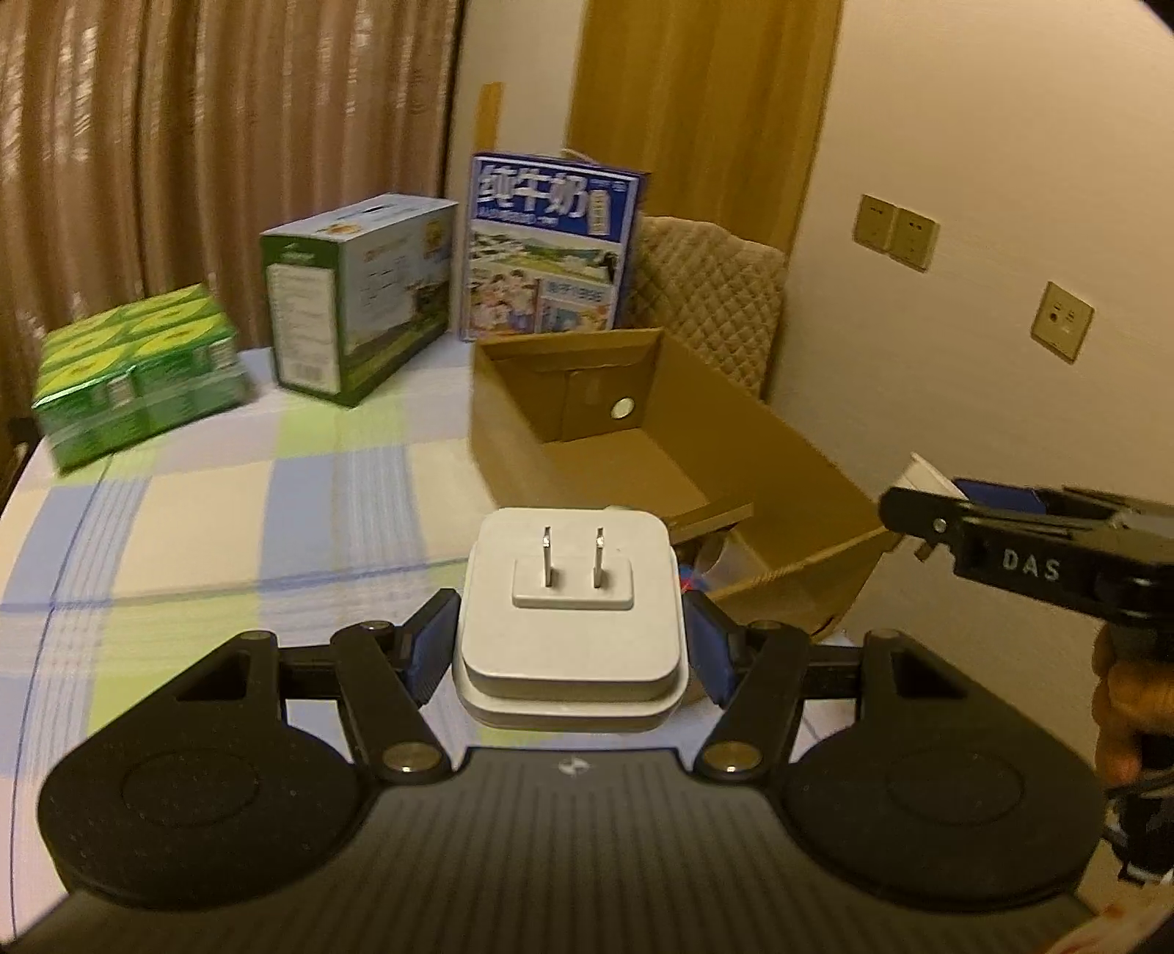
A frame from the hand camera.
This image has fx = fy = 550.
**Question:** Check this for me: is the white plug adapter at (x=572, y=621) narrower than 80 mm? Write 1 for yes and 0 for no.
**Answer:** 1

**Question:** Quick one: in the image, is the cardboard box at (x=356, y=279) right of the white plug adapter at (x=572, y=621) or left of it?
**Answer:** left

**Question:** In the picture, does the path from the white plug adapter at (x=572, y=621) to the cardboard box at (x=356, y=279) go down or up?
**Answer:** up

